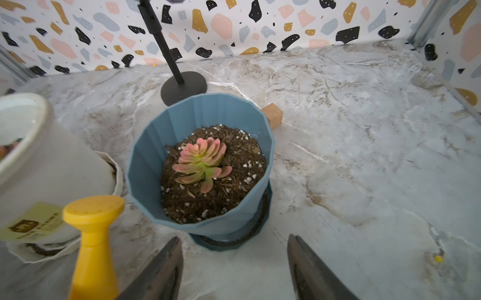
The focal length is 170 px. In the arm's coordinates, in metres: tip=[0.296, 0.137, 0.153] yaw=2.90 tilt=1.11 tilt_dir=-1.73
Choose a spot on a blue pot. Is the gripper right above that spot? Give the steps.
Blue pot: pixel (148, 166)
Where the gripper would land: (255, 265)
Error right in the image ≈ -0.102 m
Error up in the image ≈ 0.076 m
Image right, in the arm's axes = (cos(yaw), sin(yaw)) = (cos(2.90), sin(2.90)) = (-0.971, 0.239)
Image up, in the arm's axes = (-sin(yaw), cos(yaw)) = (-0.239, -0.971)
Move = error right · image right + error up · image up = -0.102 · (-0.971, 0.239) + 0.076 · (-0.239, -0.971) = (0.081, -0.098) m
Goal = tip + move = (0.296, 0.137) + (0.081, -0.098) = (0.377, 0.039) m
Length of the move = √(0.081² + (-0.098)²) = 0.127 m
Lined up (within 0.02 m)? 0.127 ≥ 0.02, so no
